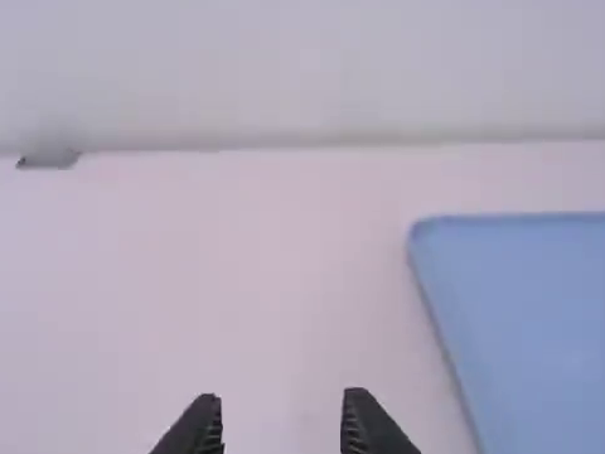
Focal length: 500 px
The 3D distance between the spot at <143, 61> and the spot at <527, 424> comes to 0.477 m.
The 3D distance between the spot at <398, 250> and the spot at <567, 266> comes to 0.129 m.
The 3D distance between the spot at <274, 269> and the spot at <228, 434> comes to 0.141 m.
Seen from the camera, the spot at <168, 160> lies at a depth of 0.522 m.
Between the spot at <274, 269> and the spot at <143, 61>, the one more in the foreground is the spot at <274, 269>.
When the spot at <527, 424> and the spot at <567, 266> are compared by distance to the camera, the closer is the spot at <527, 424>.
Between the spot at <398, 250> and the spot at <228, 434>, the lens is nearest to the spot at <228, 434>.
